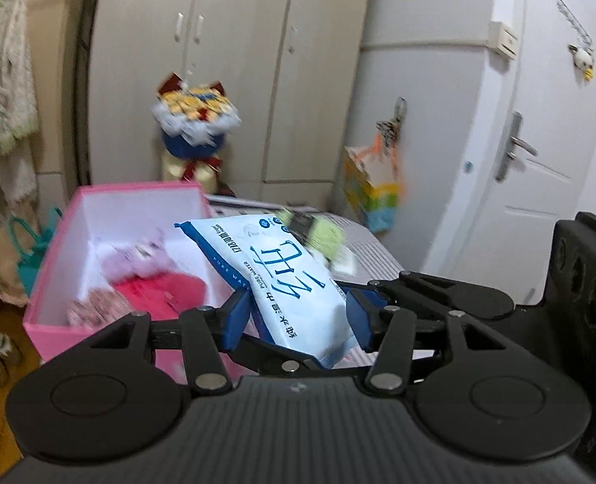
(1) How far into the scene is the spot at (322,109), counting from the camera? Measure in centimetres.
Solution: Its depth is about 113.6 centimetres.
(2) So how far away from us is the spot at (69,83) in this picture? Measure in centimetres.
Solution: 79.7 centimetres from the camera.
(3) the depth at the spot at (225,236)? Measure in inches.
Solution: It's about 6.7 inches away.
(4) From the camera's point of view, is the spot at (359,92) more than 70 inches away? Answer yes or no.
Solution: No.
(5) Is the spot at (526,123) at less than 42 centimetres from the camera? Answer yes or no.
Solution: No.
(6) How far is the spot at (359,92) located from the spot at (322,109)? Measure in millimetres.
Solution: About 191 millimetres apart.
